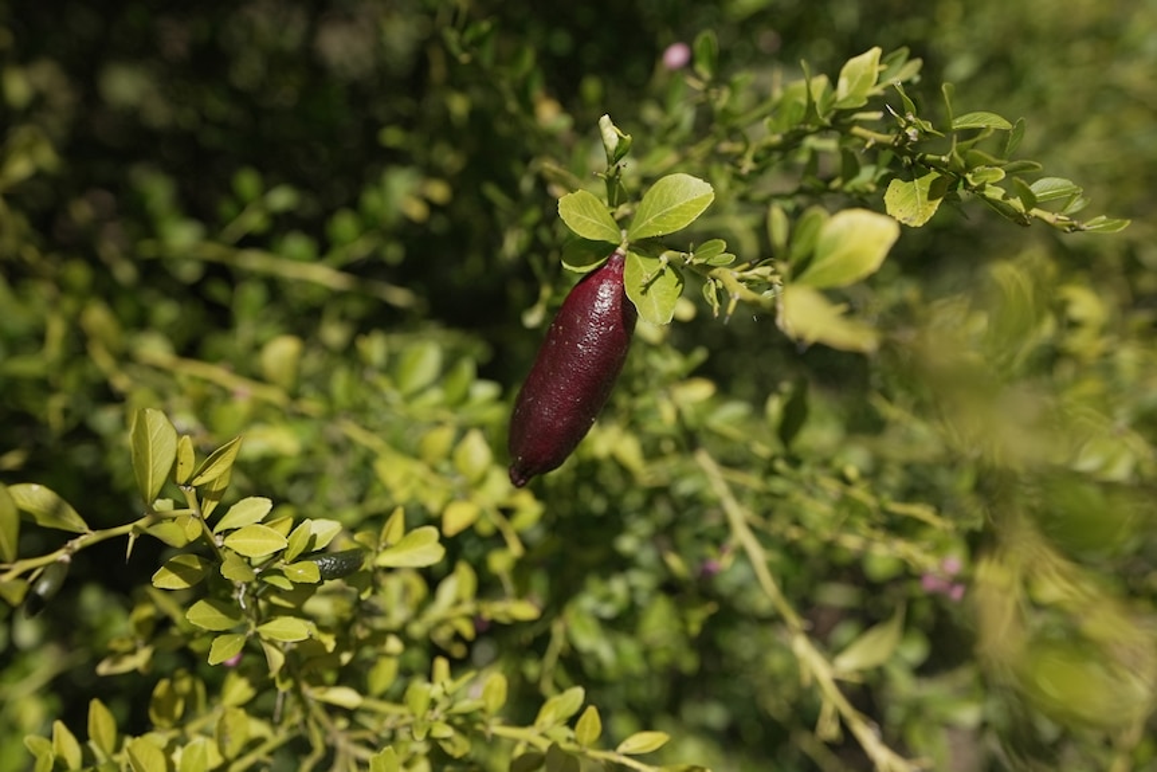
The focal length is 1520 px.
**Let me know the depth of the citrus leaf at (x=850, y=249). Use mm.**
449 millimeters

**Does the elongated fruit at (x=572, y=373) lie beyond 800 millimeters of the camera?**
No

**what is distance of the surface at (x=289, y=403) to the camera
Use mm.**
556 millimeters

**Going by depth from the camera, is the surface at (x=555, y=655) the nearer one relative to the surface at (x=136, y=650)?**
No

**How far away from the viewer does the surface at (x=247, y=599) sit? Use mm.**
393 millimeters

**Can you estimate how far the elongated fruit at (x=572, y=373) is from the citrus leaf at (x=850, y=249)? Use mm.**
115 millimeters

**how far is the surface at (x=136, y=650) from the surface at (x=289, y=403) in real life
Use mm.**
127 millimeters

